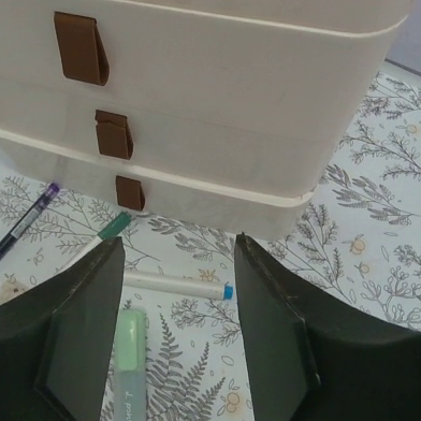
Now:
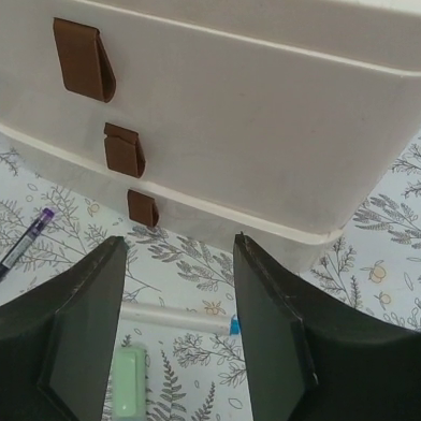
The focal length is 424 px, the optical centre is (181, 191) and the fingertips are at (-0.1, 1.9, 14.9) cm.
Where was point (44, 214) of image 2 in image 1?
[50, 189]
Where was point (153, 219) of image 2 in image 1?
[141, 202]
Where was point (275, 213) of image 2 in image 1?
[253, 182]
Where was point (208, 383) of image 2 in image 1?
[203, 343]
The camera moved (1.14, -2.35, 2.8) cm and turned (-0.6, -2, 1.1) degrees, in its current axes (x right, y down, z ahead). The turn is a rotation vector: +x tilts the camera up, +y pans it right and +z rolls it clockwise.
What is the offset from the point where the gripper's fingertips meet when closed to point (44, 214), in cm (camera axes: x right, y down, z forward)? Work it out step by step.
Match in image 1: (50, 189)
Lens distortion: small
With the camera's turn undone = (50, 189) rotated by (0.6, 2, -1.1) degrees = (66, 187)
Parallax in y = 187 - 214 = -27 px
Pixels from centre = 187 - 191 = -4 px
Depth = (focal length * move down - pixels from centre * move ahead) / parallax = (424 * (-2.35) - (-4) * 2.8) / (-27) = (-996.4 - (-11.2)) / (-27) = -985.2 / (-27) = 36.5 cm
Right of the camera = (x - centre x) * depth / focal length = (44 - 181) * 36.5 / 424 = -11.8 cm
Down from the camera = (y - centre y) * depth / focal length = (214 - 191) * 36.5 / 424 = 2.0 cm
From the fingertips = (right, down, depth) - fingertips = (-11.8, 2.0, 36.5) - (-0.1, 1.9, 14.9) = (-11.7, 0.1, 21.6) cm
If I closed now, would that point be between the fingertips? no
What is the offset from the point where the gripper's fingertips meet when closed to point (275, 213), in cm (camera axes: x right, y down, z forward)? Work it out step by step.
Match in image 1: (253, 182)
Lens distortion: small
With the camera's turn undone = (253, 182) rotated by (0.6, 2, -1.1) degrees = (268, 176)
Parallax in y = 176 - 213 = -37 px
Pixels from centre = 176 - 191 = -15 px
Depth = (focal length * move down - pixels from centre * move ahead) / parallax = (424 * (-2.35) - (-15) * 2.8) / (-37) = (-996.4 - (-42)) / (-37) = -954.4 / (-37) = 25.8 cm
Right of the camera = (x - centre x) * depth / focal length = (275 - 181) * 25.8 / 424 = 5.7 cm
Down from the camera = (y - centre y) * depth / focal length = (213 - 191) * 25.8 / 424 = 1.3 cm
From the fingertips = (right, down, depth) - fingertips = (5.7, 1.3, 25.8) - (-0.1, 1.9, 14.9) = (5.8, -0.6, 10.9) cm
If I closed now, would that point be between the fingertips? no
